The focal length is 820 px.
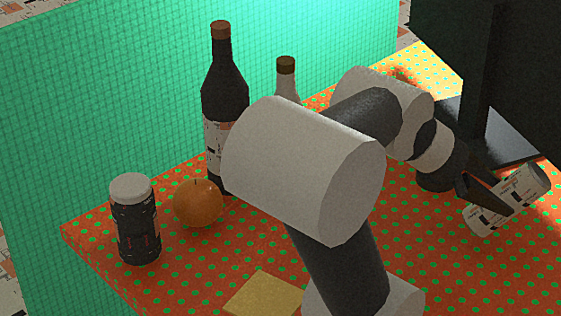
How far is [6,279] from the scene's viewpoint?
7.453 feet

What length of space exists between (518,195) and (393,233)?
21.1 cm

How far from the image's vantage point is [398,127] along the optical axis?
38.86 inches

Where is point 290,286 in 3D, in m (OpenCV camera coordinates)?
(0.015, 0.188, 1.204)

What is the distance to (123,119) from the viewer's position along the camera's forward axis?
5.324 ft

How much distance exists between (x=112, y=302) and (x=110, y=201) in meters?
0.725

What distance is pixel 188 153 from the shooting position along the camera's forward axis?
70.49 inches

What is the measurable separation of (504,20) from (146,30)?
0.661m

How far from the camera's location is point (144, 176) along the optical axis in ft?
3.937

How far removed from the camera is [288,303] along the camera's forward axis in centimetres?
117.8

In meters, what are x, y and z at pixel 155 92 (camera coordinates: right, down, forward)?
(-0.248, -0.130, 1.647)

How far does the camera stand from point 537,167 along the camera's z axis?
1196 mm

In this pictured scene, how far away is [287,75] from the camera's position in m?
1.273

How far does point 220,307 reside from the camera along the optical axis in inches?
46.52

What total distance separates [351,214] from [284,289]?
1.750ft

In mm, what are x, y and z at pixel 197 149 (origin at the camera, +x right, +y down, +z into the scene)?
(-180, -19, 1806)

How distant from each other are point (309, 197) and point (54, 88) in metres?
0.950

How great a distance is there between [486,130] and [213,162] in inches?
20.22
